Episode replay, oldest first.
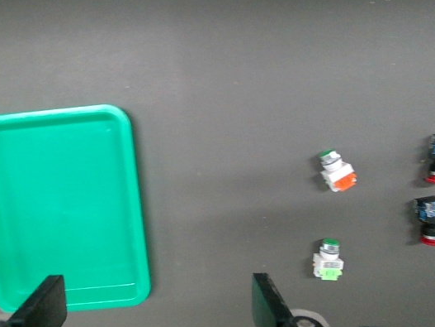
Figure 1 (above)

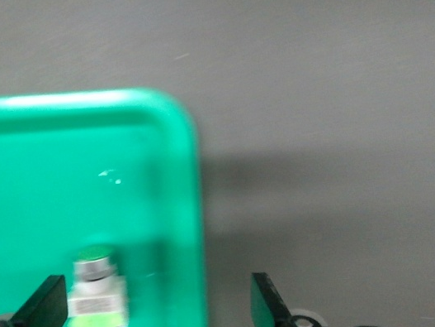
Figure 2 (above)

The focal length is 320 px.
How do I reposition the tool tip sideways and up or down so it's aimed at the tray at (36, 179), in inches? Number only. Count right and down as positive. -3.8, -2.0
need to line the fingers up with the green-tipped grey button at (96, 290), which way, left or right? left
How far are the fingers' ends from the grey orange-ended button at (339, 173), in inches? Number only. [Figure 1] 16.6
